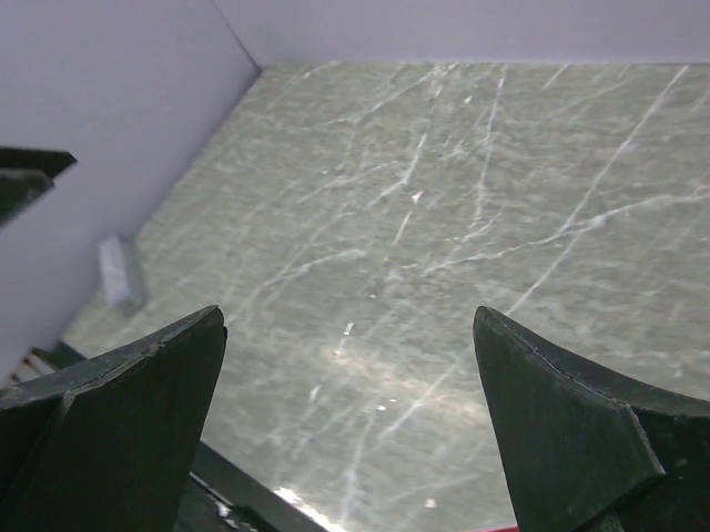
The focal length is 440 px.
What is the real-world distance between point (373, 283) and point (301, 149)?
12.81 inches

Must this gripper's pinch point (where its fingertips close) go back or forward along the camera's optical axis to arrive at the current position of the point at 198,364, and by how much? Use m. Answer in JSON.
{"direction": "back", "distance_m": 0.023}

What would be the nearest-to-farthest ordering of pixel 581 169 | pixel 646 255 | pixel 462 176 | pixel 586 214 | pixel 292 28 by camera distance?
pixel 646 255
pixel 586 214
pixel 581 169
pixel 462 176
pixel 292 28

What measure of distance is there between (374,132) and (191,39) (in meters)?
0.44

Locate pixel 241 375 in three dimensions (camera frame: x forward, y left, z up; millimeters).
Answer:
(574, 161, -147)

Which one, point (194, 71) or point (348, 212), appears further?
point (194, 71)

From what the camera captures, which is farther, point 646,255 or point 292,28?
point 292,28

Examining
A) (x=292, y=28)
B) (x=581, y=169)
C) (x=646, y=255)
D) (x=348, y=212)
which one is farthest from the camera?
(x=292, y=28)

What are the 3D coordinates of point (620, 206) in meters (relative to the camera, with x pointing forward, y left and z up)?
(0.505, -0.300, 0.067)

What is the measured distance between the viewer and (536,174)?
569 millimetres

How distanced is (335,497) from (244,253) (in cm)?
38.5

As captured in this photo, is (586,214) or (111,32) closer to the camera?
(586,214)

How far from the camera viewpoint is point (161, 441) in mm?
104

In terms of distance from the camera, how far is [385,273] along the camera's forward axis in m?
0.57

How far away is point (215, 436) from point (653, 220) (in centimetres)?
57.7

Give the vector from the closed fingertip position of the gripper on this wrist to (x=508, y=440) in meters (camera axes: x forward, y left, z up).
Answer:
(-0.035, -0.044, -0.028)

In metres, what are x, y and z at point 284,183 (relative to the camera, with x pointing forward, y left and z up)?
(0.740, 0.134, 0.136)

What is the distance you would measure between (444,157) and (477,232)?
0.14 m

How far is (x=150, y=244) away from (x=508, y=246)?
0.62 metres

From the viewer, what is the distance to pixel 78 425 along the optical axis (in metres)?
0.07

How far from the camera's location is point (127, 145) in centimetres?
79.5

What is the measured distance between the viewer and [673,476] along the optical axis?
0.181ft

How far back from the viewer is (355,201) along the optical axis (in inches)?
25.98

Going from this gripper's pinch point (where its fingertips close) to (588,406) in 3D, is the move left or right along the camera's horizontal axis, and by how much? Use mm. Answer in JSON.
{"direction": "right", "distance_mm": 43}

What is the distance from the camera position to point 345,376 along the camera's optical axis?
52.1cm

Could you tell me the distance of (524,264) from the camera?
512 millimetres

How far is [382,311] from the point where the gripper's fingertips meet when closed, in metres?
0.40
